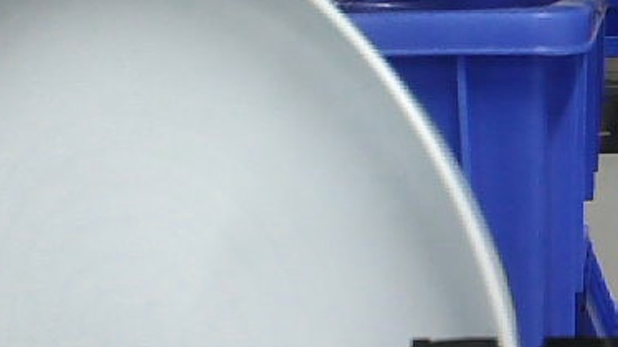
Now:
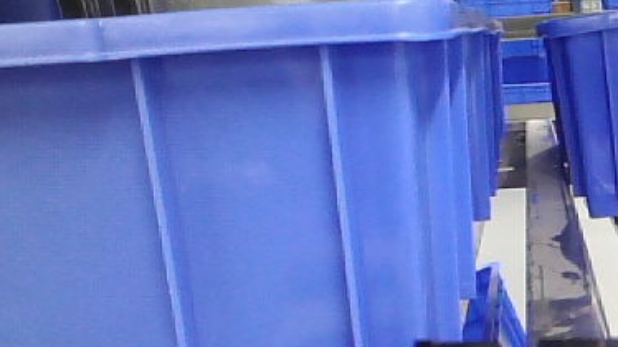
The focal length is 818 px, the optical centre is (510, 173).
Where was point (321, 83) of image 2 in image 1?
[455, 90]
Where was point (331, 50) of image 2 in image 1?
[467, 60]
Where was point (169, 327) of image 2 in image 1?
hidden
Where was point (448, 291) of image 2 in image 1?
[565, 299]
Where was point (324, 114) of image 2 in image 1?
[458, 126]
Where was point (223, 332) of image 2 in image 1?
hidden
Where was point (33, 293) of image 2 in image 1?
hidden
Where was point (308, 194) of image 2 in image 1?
hidden
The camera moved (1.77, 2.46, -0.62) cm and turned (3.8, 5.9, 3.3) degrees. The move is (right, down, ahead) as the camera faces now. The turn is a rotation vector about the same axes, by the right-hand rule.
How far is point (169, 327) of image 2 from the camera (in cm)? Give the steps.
Match in image 1: hidden, so can't triangulate
Estimated depth ≈ 30.8 cm
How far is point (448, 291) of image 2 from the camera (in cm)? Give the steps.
Match in image 1: (565, 299)
Lens distortion: small
Without the rotation = (565, 299) rotated by (-3.8, -5.9, -3.3) degrees = (490, 354)
Shift in y = 354 − 291 = 63 px
Pixels from centre = 354 − 173 = 181 px
Depth = (focal length × move down − pixels from centre × move ahead) ÷ shift = (818 × 2.46 − 181 × (-0.62)) ÷ 63 = (2012.28 − (-112.22)) ÷ 63 = 2124.5 ÷ 63 = 33.7 cm
